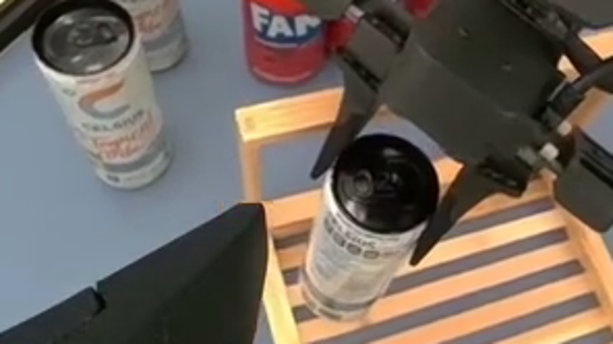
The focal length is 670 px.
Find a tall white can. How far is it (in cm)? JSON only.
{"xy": [363, 228], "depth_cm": 32.6}
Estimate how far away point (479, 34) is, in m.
0.27
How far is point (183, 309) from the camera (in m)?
0.07
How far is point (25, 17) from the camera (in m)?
0.54
